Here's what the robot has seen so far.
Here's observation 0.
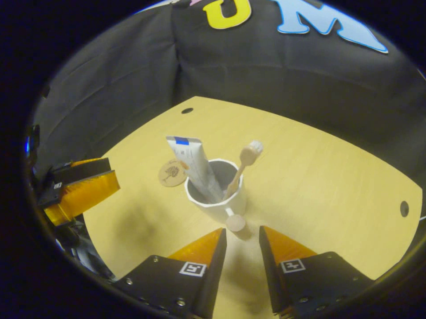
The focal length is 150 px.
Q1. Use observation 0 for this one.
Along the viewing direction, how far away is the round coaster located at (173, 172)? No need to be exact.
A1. Approx. 37 centimetres

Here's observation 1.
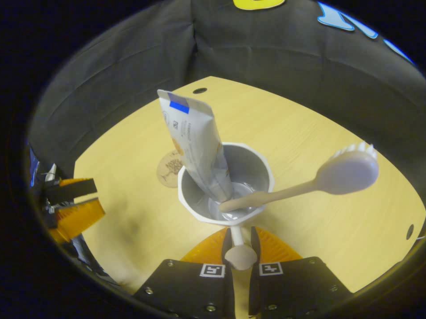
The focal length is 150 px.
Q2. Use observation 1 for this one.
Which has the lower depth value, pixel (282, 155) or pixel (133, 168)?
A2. Pixel (282, 155)

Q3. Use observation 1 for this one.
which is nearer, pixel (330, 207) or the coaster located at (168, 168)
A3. Pixel (330, 207)

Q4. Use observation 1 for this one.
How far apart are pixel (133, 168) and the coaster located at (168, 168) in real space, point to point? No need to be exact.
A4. Approx. 12 centimetres

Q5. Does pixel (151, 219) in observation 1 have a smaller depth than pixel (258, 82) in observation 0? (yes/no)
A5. Yes

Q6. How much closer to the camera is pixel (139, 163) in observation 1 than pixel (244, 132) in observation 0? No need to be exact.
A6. 7 centimetres

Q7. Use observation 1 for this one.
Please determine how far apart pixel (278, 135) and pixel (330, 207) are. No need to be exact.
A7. Approx. 20 centimetres

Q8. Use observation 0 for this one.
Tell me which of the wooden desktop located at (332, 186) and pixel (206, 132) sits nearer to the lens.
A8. The wooden desktop located at (332, 186)

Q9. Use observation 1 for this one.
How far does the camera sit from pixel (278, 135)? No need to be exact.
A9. Approx. 29 centimetres

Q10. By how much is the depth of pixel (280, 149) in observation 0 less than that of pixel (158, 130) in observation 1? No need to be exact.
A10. 9 centimetres

